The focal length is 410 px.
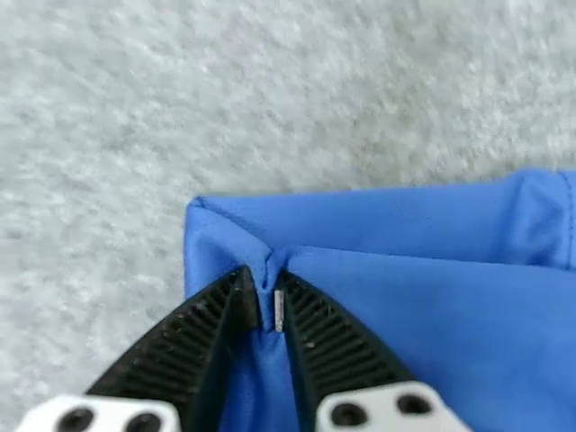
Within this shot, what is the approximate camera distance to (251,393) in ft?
0.426

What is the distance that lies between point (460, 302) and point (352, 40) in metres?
0.103

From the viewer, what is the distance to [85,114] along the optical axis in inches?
5.61

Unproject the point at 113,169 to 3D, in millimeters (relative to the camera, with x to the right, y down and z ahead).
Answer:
(-57, -15, 143)

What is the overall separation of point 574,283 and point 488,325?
0.111ft

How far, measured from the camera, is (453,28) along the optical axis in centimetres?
16.1

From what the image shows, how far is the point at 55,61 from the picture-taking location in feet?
0.465

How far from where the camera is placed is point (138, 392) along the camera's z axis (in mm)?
80

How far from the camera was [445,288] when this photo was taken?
0.460ft

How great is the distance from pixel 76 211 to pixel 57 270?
21 mm

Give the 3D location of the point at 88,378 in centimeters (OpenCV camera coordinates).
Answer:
(-6.4, 5.7, 13.9)

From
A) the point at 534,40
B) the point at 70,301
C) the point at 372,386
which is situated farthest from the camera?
the point at 534,40

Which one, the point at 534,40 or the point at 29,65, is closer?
the point at 29,65

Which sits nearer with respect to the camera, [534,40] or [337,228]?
[337,228]

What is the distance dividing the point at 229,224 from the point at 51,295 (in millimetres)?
65

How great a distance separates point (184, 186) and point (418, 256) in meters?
0.087

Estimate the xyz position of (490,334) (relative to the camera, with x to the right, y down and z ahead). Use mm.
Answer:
(73, 42, 140)

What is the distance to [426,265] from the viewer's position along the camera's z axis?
14.0 centimetres

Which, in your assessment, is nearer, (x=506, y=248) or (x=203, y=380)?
(x=203, y=380)

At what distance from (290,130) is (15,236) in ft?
0.332

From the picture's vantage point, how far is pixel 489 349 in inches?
5.51

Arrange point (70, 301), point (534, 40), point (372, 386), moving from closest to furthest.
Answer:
1. point (372, 386)
2. point (70, 301)
3. point (534, 40)

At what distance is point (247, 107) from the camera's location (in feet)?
0.492
